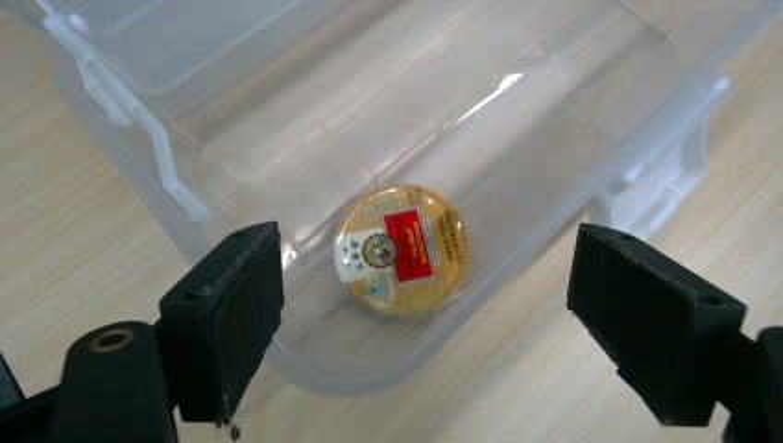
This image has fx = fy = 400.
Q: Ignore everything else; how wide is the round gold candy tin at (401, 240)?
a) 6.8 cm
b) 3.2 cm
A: a
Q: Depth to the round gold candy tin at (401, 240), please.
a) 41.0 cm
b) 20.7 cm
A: b
